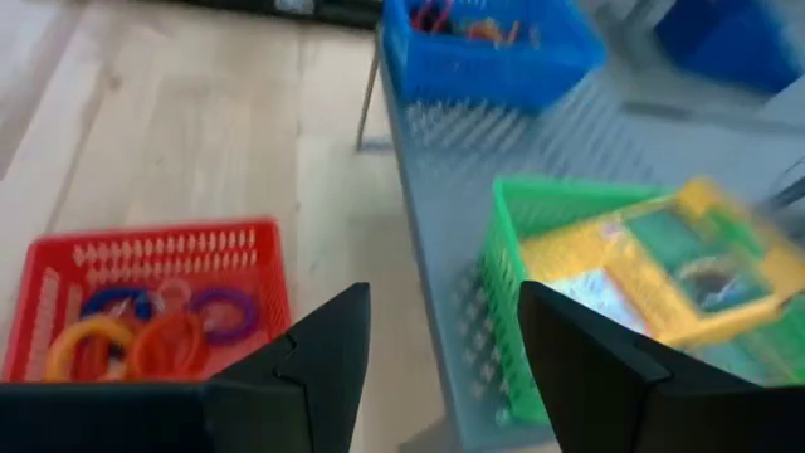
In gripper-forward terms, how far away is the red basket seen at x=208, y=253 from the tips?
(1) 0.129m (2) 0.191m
2

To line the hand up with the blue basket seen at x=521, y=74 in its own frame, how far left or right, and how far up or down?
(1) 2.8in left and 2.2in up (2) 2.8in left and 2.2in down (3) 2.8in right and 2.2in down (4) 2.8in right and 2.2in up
4

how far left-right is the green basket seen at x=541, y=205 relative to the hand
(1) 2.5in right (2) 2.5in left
1

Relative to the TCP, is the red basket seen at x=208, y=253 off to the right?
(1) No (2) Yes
1

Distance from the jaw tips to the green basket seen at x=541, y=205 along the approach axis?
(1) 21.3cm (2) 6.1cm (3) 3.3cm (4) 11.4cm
4

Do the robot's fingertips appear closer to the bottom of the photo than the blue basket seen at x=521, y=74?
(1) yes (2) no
1

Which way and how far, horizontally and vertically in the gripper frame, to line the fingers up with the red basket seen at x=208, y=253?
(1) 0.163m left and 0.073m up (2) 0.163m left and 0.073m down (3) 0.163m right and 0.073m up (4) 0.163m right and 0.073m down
2

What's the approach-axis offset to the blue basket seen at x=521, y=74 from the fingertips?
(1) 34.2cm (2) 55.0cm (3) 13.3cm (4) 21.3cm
4

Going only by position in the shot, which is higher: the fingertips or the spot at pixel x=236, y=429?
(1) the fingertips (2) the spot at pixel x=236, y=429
1

